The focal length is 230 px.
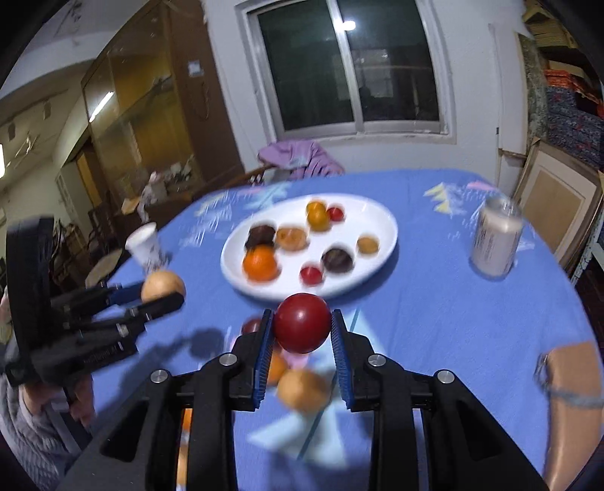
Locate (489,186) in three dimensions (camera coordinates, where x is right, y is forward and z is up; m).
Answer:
(0.444, 0.402, 0.171)

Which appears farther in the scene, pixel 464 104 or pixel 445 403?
pixel 464 104

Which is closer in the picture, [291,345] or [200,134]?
[291,345]

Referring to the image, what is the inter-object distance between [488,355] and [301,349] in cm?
19.4

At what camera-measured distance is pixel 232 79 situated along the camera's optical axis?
1.12 meters

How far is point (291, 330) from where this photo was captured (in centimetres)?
10.9

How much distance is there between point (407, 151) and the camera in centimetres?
115.8

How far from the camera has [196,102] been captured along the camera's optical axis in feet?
3.26

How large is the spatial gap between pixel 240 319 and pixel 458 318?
254 mm

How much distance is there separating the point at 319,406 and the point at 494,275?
258 millimetres

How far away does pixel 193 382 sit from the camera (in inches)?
2.60

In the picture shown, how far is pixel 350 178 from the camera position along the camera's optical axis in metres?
0.55

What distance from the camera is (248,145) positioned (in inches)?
55.56

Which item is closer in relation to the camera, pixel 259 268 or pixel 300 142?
pixel 259 268

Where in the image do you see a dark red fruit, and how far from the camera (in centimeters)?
[302, 327], 10.9 centimeters

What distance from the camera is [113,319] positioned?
0.12 meters

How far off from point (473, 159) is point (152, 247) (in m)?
1.55

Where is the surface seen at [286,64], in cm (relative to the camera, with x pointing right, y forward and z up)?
(-11.2, 112.5, 126.4)
